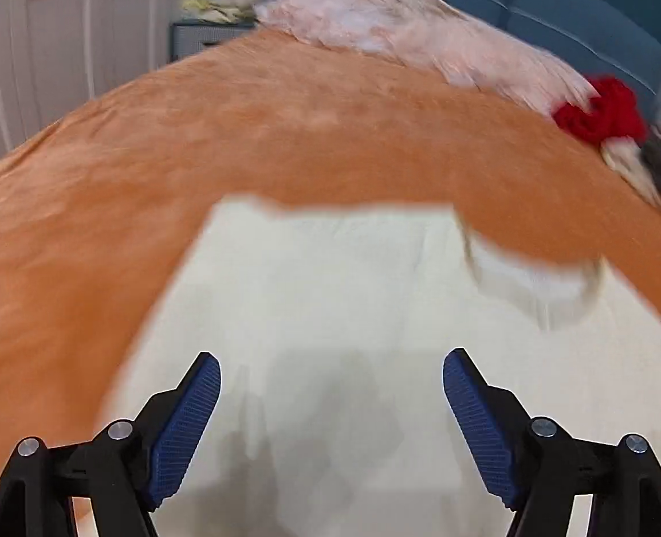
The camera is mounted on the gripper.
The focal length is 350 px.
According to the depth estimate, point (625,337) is 9.2 inches from the camera.
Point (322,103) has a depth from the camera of 20.6 inches.
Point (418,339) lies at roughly 8.2 inches from the camera.
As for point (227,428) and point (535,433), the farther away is point (227,428).
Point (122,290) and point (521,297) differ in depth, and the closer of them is point (122,290).
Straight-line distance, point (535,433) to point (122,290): 9.6 inches.
